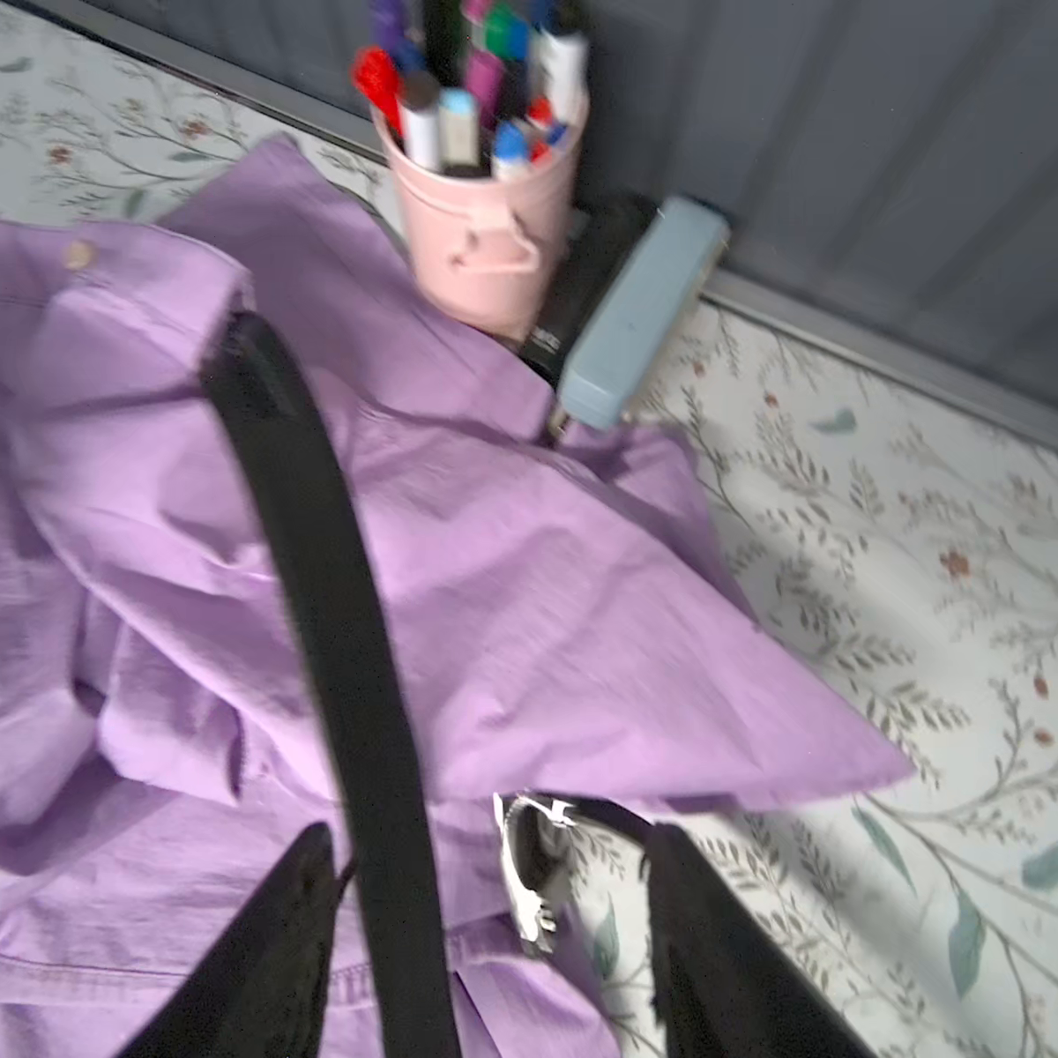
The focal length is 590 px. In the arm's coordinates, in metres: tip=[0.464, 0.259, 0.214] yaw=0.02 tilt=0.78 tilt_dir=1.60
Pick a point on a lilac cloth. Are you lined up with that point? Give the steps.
Lilac cloth: at (103, 769)
Spot straight below the gripper: (504, 785)
Gap right in the picture ≈ -0.171 m
Gap up in the picture ≈ 0.001 m
Picture right, in the arm's axes = (cos(yaw), sin(yaw)) = (cos(0.02), sin(0.02)) = (1.000, 0.020)
Picture up, in the arm's axes = (-sin(yaw), cos(yaw)) = (-0.020, 1.000)
Move = gap right · picture right + gap up · picture up = -0.171 · (1.000, 0.020) + 0.001 · (-0.020, 1.000) = (-0.171, -0.002) m
New position = tip + move = (0.464, 0.259) + (-0.171, -0.002) = (0.293, 0.257) m
Length of the move = √((-0.171)² + (-0.002)²) = 0.171 m
Lined up (within 0.02 m)? 0.171 ≥ 0.02, so no
